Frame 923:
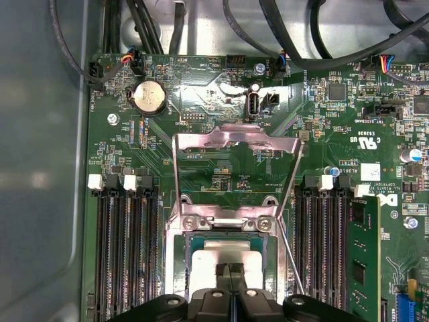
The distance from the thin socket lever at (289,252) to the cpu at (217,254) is 46 millimetres.
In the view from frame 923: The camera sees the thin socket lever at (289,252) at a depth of 169 millimetres.
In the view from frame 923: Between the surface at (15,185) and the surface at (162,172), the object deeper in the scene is the surface at (162,172).
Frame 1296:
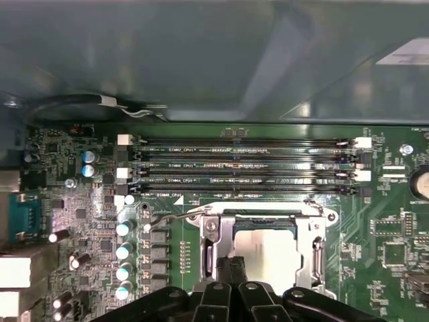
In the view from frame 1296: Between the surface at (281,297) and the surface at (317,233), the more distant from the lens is the surface at (317,233).
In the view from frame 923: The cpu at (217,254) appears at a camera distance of 161 millimetres.
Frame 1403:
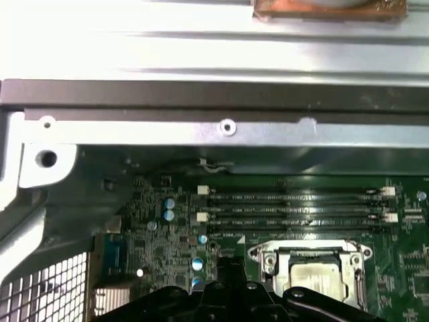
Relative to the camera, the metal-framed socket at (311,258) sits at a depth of 212 millimetres.
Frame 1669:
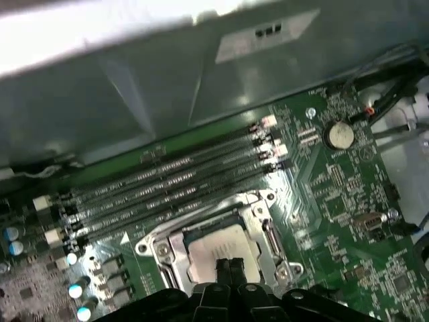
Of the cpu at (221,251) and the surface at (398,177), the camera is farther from the surface at (398,177).
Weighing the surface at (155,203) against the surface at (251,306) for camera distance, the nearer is the surface at (251,306).
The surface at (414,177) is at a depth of 226 millimetres.
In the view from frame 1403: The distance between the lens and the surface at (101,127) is 73 millimetres.
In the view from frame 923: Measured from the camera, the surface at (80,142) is 166 millimetres away.
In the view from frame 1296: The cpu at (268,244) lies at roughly 172 millimetres from the camera.
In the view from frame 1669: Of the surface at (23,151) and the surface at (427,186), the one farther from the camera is the surface at (427,186).
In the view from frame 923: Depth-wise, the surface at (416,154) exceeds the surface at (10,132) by 59 millimetres.
